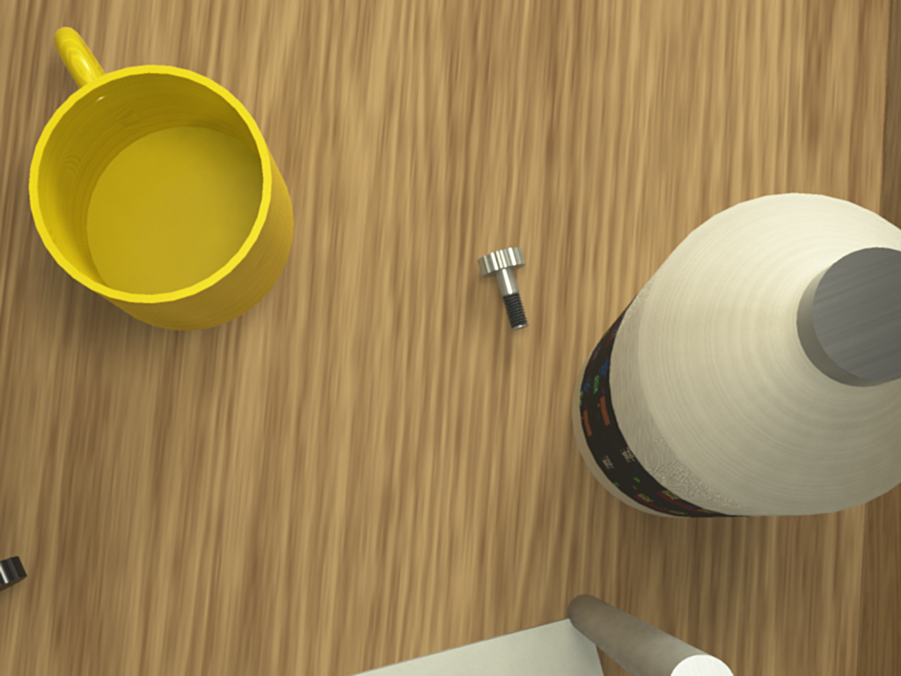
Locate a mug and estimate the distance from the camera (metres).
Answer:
(159,193), 0.662 metres

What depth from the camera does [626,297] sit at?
66.1 centimetres

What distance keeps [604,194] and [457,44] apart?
9.1cm

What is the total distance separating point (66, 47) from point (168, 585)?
0.726 ft

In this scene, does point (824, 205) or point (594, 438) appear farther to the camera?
point (594, 438)

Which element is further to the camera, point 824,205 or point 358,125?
point 358,125

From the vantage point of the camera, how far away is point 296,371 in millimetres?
657

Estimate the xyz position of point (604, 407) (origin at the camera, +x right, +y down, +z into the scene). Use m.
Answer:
(0.052, 0.023, 0.522)

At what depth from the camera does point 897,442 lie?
15.72 inches

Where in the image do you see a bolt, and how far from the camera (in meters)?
(507, 282), 0.648 meters

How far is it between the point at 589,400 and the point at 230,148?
20.1 centimetres

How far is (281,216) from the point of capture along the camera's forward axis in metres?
0.62

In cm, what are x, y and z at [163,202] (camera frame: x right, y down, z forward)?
(-12.2, -5.7, 66.1)

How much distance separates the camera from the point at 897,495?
1385 mm

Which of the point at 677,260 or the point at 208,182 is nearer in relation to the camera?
the point at 677,260

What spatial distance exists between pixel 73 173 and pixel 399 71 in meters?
0.15

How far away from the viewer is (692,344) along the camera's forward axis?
0.40 m

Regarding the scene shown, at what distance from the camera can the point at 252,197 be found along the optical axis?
66.2 cm

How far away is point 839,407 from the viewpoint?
1.230 ft
